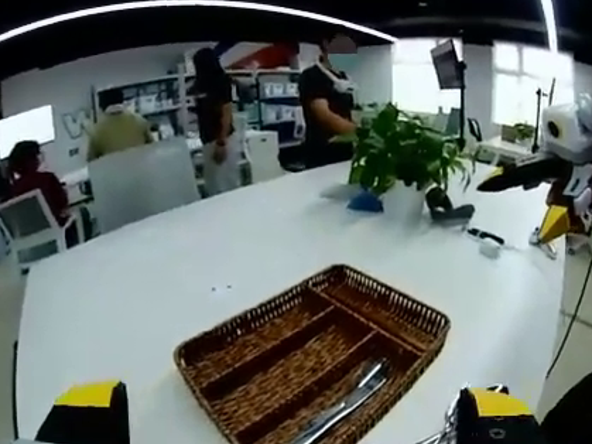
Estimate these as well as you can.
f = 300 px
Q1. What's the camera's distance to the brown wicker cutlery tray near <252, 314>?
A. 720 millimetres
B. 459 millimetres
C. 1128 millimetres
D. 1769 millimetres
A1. B

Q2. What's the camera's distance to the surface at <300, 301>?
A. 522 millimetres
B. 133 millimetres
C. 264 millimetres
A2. A

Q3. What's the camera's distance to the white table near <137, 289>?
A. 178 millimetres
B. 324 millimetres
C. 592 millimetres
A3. C

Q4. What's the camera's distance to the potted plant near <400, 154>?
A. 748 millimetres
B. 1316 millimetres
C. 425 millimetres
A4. A

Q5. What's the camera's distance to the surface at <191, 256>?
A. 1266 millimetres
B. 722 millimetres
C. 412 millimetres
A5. B

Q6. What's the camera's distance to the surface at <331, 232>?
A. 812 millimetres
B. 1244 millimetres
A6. A

